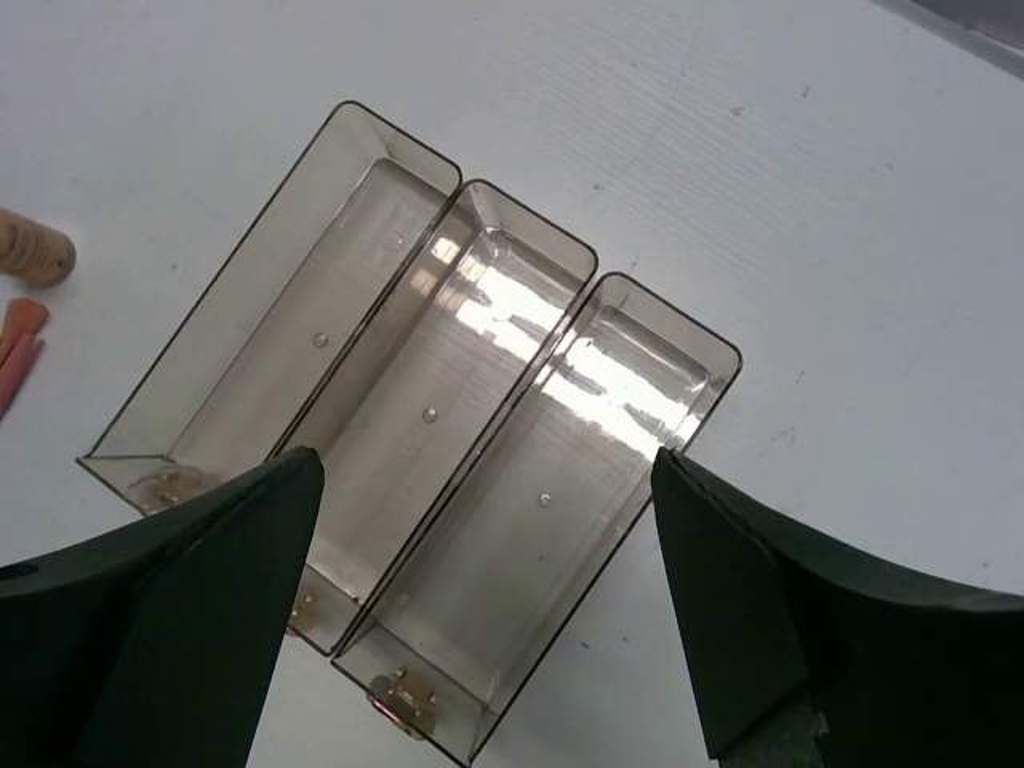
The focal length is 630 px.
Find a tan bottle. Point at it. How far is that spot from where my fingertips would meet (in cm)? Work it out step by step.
Where the fingertips would meet: pixel (485, 463), depth ≈ 14.9 cm
Tan bottle: pixel (37, 255), depth ≈ 36.2 cm
Ahead = object depth − fingertip depth = 36.2 − 14.9 = 21.3 cm
Right of the fingertips ≈ -27.1 cm
Down from the fingertips ≈ -9.7 cm
Straight-line distance = √(ahead² + right² + down²) = √(21.3² + (-27.1)² + (-9.7)²) = 35.8 cm
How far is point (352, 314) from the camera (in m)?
0.367
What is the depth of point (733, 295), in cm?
35.1
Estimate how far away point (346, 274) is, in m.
0.369
